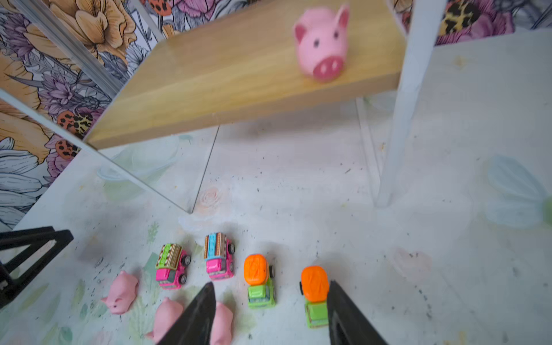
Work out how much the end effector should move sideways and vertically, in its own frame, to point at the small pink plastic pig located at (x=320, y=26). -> You'd move 3.0 centimetres to the right and 11.1 centimetres up.
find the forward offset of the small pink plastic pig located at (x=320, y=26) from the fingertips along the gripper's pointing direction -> 7.1 centimetres from the fingertips.
